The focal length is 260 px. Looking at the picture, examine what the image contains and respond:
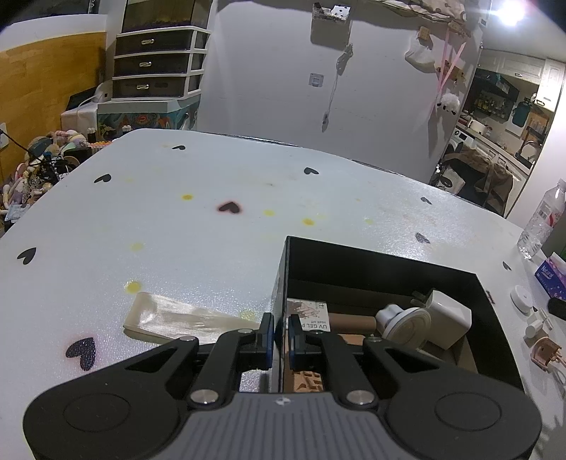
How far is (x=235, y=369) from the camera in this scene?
7.8cm

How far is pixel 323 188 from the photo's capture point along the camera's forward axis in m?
0.426

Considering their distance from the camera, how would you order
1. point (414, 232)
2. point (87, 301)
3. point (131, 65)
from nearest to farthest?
point (87, 301)
point (414, 232)
point (131, 65)

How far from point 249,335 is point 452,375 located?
0.247 feet

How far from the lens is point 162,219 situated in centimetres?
29.1

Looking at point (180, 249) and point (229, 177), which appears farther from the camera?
point (229, 177)

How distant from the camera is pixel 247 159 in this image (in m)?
0.457

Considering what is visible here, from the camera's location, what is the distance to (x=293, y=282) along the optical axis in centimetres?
22.3

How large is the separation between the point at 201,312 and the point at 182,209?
16.3cm

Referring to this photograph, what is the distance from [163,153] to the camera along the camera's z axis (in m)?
0.425

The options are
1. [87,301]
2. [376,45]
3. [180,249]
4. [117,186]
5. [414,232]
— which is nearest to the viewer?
[87,301]

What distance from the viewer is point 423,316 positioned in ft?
0.627

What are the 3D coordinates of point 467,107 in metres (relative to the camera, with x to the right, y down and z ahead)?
(2.378, -1.941, 2.352)

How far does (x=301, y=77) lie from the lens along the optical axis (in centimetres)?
90.8

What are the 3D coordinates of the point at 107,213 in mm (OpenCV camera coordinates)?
(-222, -57, 280)

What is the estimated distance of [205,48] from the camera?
806 millimetres

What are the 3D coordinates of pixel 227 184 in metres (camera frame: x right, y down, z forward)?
(-0.082, -0.108, 0.377)

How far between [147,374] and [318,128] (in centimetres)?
116.9

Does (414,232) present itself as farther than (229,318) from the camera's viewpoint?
Yes

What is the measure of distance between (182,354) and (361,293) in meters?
0.186

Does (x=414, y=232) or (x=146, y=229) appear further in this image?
(x=414, y=232)

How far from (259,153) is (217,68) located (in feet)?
2.505

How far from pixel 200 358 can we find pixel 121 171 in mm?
405
